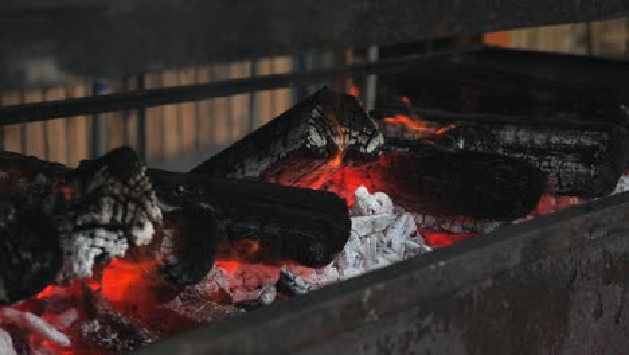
- the firewood @ x=264, y=215 distance to camera: 1.76m
- nearer of the spot at x=7, y=276 and the spot at x=24, y=0: the spot at x=24, y=0
- distant one of the spot at x=614, y=211, the spot at x=15, y=222: the spot at x=614, y=211
